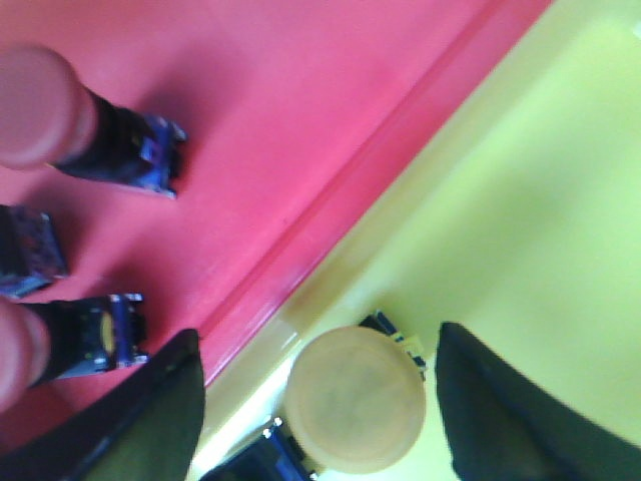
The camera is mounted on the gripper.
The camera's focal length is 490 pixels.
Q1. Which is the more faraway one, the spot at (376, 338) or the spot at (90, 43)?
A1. spot at (90, 43)

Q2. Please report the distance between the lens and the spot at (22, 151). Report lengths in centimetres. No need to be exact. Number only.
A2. 15

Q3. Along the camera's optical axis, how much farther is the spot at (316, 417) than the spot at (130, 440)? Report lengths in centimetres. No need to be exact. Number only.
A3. 6

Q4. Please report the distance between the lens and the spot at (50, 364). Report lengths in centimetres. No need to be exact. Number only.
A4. 16

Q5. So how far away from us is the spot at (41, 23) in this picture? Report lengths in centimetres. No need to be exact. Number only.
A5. 24

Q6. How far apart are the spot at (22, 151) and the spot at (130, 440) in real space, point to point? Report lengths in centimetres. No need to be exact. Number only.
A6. 11

